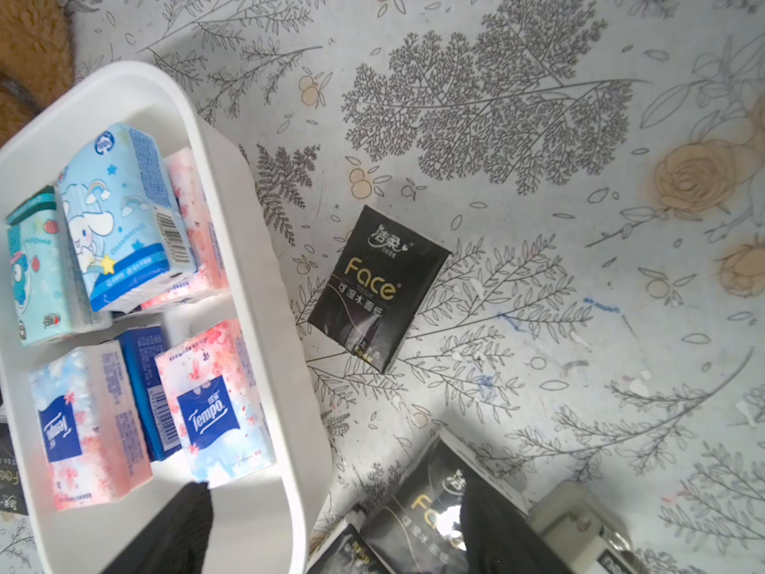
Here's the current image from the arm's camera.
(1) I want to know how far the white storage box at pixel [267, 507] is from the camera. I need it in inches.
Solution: ~8.4in.
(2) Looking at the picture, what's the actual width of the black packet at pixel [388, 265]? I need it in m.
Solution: ~0.044m.
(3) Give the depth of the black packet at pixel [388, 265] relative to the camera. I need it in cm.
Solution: ~16.6cm.
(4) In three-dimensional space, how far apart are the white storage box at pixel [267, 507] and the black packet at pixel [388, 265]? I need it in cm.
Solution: ~15.3cm.
